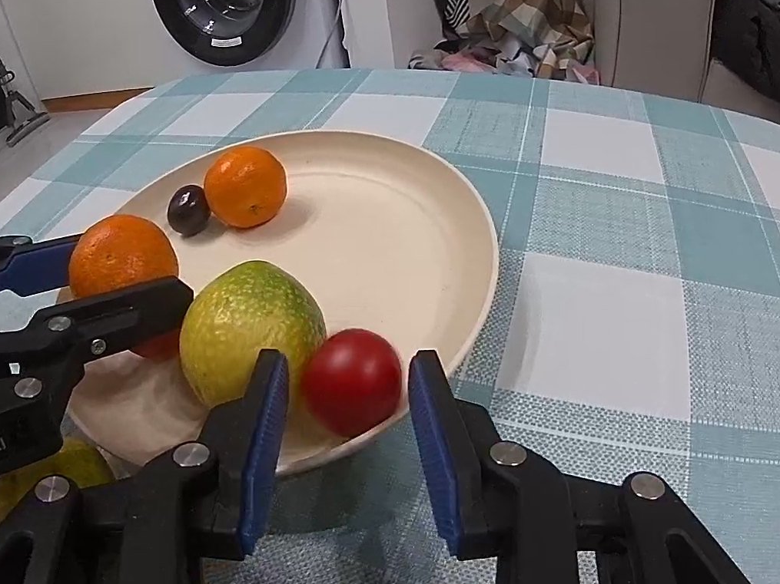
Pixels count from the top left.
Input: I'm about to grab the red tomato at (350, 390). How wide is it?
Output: 28 millimetres, roughly.
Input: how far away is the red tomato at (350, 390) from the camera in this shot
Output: The red tomato at (350, 390) sits about 113 millimetres away.
